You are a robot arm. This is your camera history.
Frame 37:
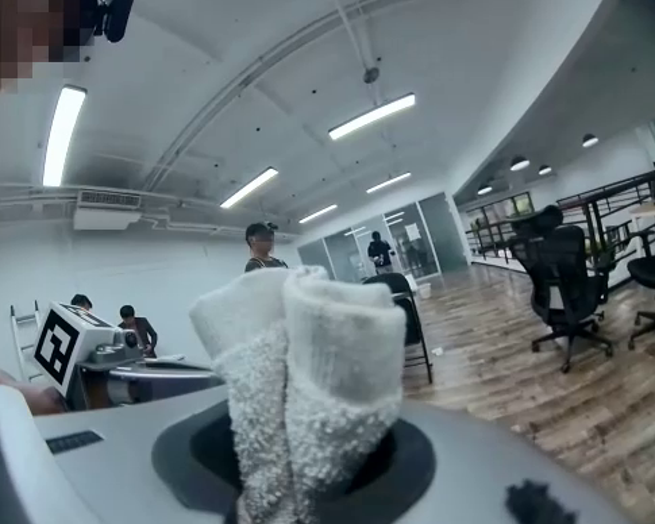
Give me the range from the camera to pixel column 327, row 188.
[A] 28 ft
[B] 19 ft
[B]
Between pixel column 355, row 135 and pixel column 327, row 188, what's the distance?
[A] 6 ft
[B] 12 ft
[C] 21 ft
[A]
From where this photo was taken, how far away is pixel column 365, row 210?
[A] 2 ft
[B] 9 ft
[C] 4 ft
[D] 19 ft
[D]
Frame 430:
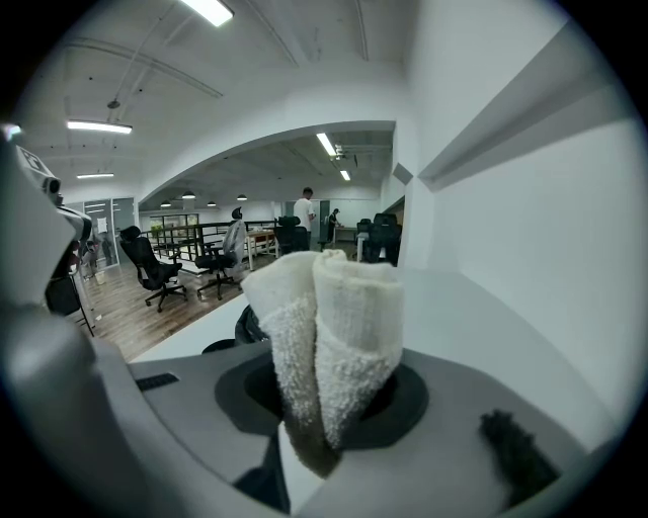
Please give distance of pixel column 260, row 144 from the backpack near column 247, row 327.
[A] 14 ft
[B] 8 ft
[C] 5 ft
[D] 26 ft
[B]
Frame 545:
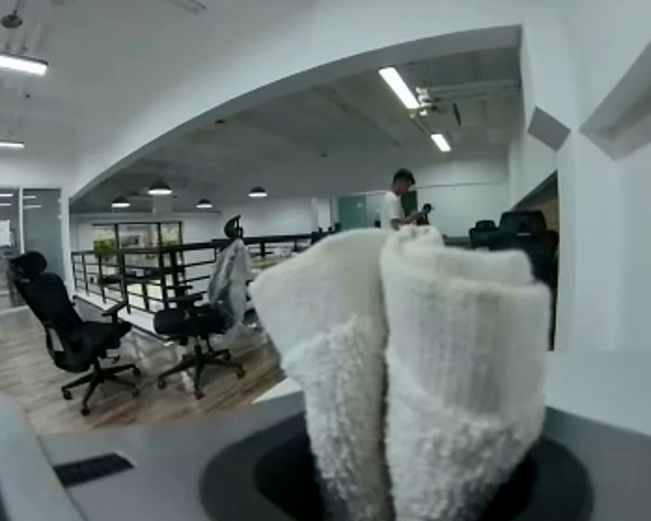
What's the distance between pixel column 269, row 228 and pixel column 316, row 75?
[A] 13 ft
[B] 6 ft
[A]
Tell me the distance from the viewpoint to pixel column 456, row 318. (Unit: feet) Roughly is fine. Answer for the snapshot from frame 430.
1 ft.
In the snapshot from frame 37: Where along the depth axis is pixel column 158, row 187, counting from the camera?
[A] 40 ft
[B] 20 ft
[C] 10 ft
[C]
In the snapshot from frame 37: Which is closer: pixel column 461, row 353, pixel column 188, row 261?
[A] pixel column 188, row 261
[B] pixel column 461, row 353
[B]
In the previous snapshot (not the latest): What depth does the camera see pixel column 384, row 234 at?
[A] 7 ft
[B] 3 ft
[A]
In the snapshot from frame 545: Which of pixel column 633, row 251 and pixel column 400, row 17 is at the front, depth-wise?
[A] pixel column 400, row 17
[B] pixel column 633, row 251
[B]
